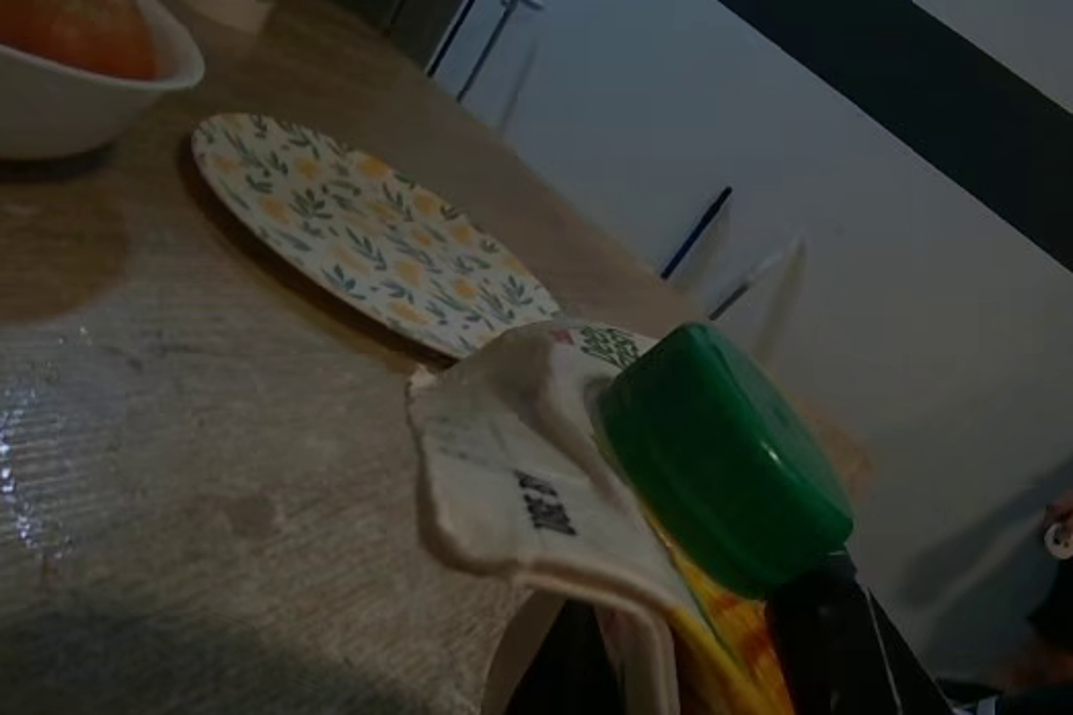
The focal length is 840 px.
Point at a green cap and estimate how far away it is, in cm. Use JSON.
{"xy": [712, 446], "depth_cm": 7.4}
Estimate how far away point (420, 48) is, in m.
0.925
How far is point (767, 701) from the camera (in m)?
0.068
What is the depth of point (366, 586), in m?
0.200
